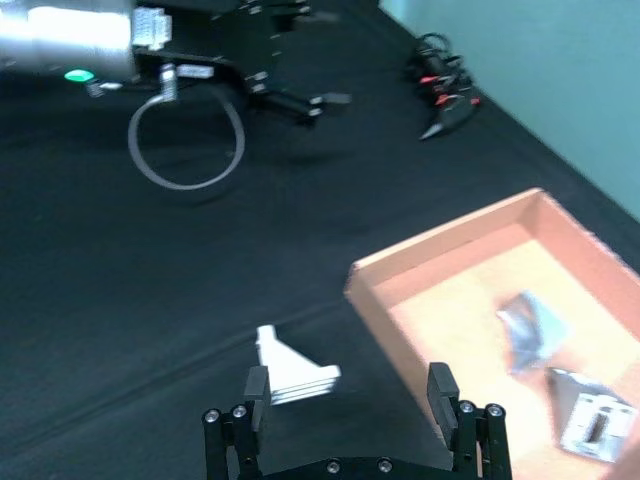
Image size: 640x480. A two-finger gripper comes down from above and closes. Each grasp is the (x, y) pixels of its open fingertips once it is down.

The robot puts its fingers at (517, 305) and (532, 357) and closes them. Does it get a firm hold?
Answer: No

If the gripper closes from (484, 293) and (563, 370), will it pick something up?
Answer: Yes

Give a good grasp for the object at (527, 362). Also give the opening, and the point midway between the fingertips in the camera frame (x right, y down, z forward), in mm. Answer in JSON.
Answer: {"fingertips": [[503, 289], [533, 388]], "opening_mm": 78, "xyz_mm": [147, 70, 291]}

